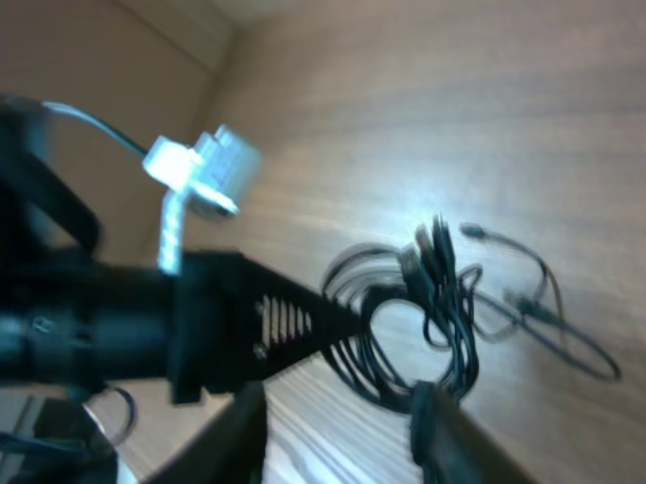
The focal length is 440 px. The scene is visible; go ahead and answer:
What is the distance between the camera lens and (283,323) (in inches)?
9.02

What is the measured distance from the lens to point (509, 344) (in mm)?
351

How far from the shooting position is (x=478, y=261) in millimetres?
392

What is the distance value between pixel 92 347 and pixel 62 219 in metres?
0.056

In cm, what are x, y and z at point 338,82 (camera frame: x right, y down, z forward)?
(2.3, -22.5, 61.5)

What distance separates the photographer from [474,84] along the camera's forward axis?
0.459 metres

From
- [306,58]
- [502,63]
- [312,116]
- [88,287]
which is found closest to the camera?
[88,287]

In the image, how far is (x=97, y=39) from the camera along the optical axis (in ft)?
2.435

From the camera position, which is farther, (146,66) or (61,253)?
(146,66)

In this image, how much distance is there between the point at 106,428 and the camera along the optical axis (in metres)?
0.734

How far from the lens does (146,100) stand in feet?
2.654

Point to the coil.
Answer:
[411,316]

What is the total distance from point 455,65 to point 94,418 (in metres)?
0.799

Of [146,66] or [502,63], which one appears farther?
[146,66]

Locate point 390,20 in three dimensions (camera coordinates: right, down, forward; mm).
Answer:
(92, -299, 582)

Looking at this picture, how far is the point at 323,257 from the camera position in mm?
524

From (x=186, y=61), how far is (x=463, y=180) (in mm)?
640

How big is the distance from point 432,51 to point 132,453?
27.56 inches
